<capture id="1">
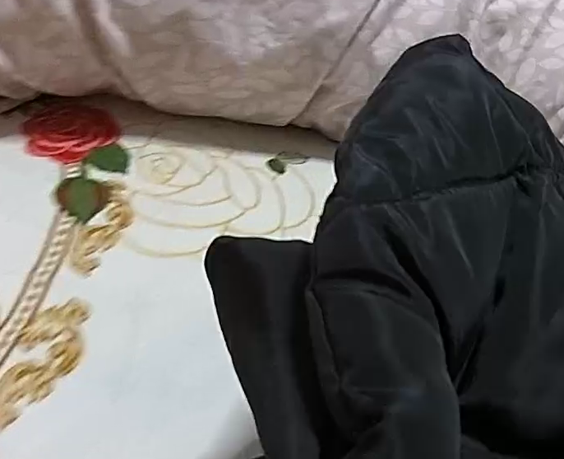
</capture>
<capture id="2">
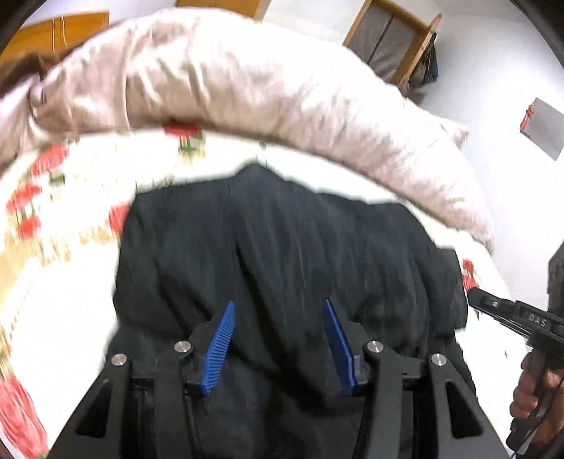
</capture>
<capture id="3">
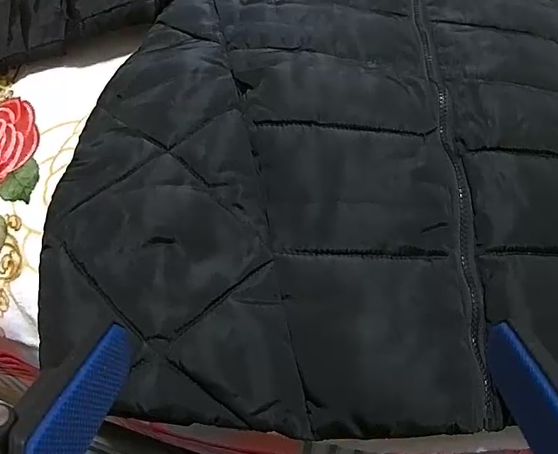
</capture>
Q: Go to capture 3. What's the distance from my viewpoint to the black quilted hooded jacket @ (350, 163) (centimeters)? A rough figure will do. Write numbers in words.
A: twenty-seven centimetres
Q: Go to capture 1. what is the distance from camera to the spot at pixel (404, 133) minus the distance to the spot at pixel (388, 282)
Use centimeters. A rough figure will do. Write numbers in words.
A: two centimetres
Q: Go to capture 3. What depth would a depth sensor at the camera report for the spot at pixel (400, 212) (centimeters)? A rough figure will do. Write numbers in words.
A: twenty-five centimetres
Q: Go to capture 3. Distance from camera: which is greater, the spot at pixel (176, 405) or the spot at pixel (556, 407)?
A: the spot at pixel (176, 405)
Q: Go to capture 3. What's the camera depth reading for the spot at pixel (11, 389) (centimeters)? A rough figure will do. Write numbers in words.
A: thirty centimetres
